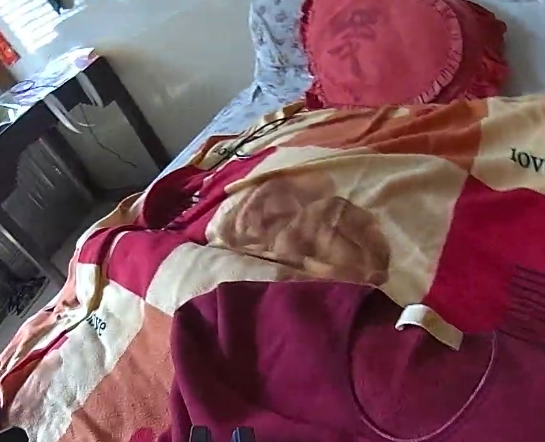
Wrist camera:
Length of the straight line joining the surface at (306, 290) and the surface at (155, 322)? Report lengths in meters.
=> 0.169 meters
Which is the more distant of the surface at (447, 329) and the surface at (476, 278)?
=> the surface at (476, 278)
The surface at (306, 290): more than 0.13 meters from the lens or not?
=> yes
